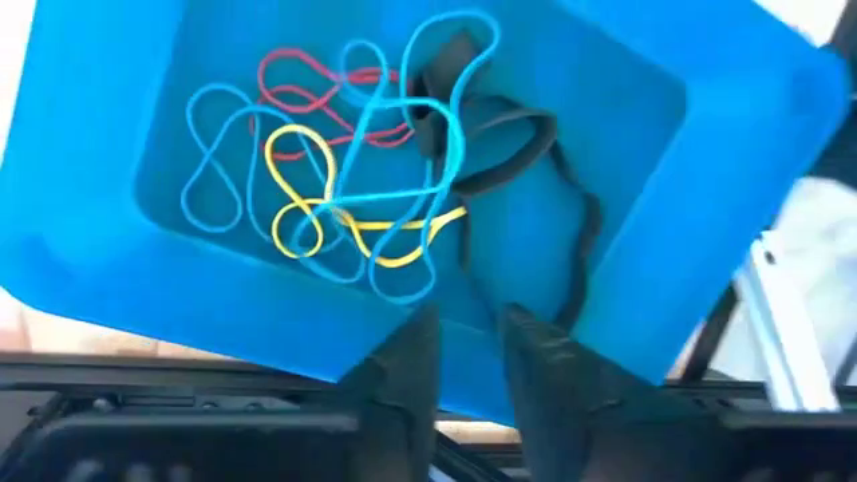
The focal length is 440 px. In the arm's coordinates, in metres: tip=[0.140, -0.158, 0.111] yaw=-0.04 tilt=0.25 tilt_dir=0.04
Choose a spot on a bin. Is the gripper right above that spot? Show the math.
Bin: pixel (109, 255)
Where the gripper would land: (397, 214)
Gap right in the picture: about -0.116 m
Gap up in the picture: about -0.002 m
Picture right, in the arm's axes = (cos(yaw), sin(yaw)) = (cos(-0.04), sin(-0.04)) = (0.999, -0.040)
Picture up, in the arm's axes = (-sin(yaw), cos(yaw)) = (0.040, 0.999)
Move = gap right * picture right + gap up * picture up = -0.116 * (0.999, -0.040) + (-0.002) * (0.040, 0.999) = (-0.116, 0.003) m
New position = tip + move = (0.140, -0.158) + (-0.116, 0.003) = (0.024, -0.155) m
Length of the move = sqrt((-0.116)^2 + 0.003^2) = 0.116 m
Lined up (within 0.02 m)? 0.116 >= 0.02, so no
